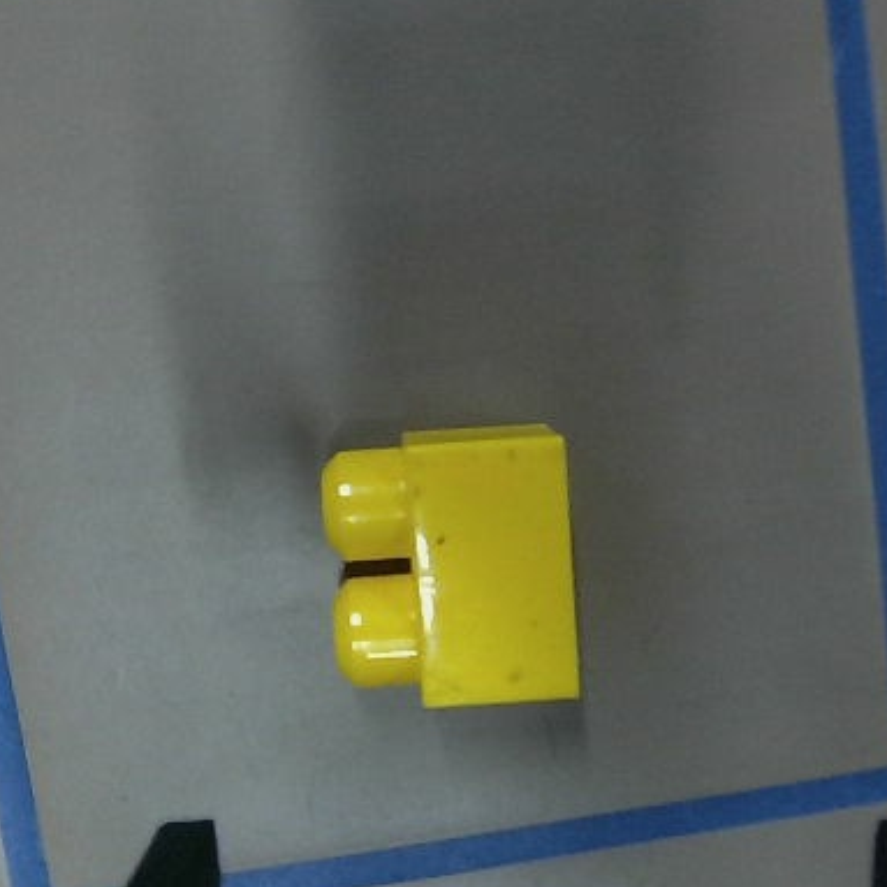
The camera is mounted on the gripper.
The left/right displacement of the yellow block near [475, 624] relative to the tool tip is 1.2 cm left.
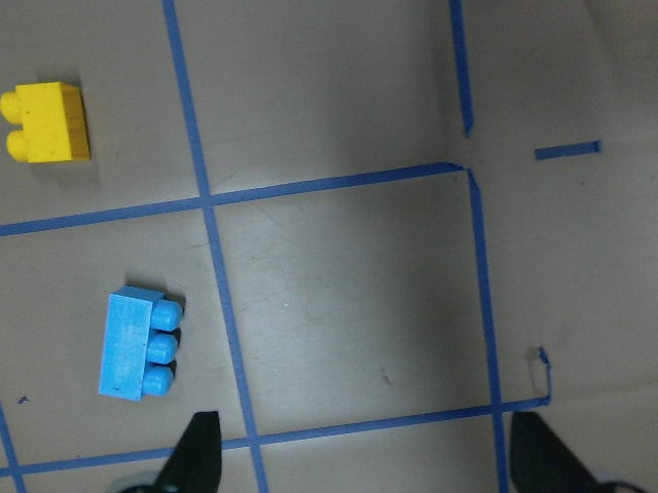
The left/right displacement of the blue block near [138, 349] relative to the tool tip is 18.5 cm left.
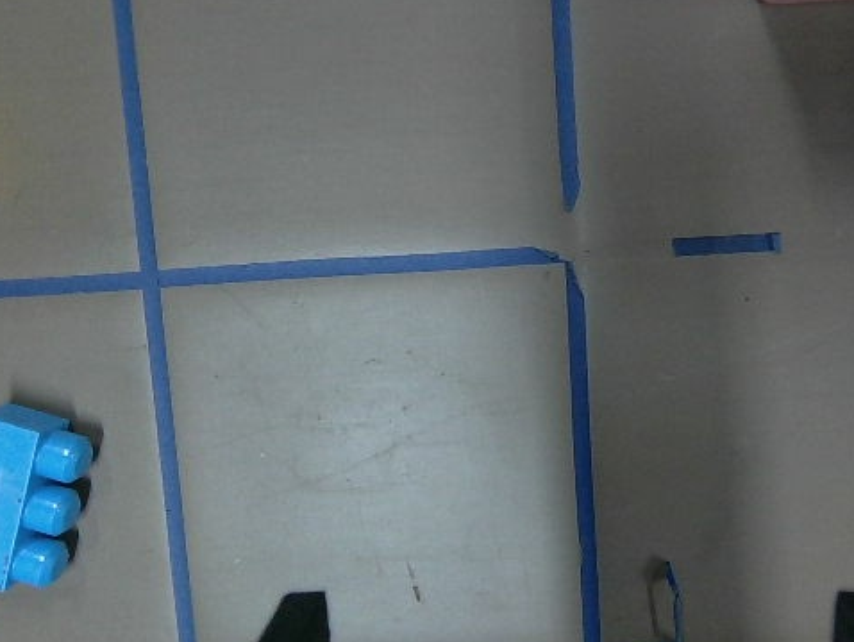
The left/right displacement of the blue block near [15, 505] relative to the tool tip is 29.3 cm left.
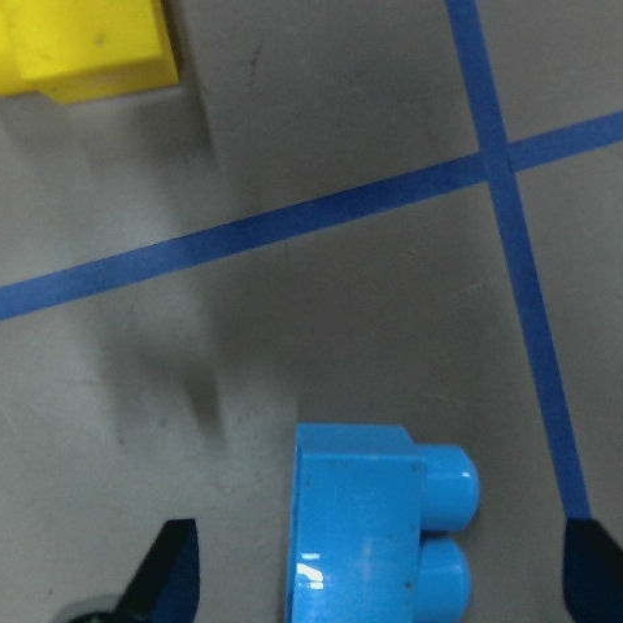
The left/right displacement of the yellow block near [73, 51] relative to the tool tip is 8.1 cm left.
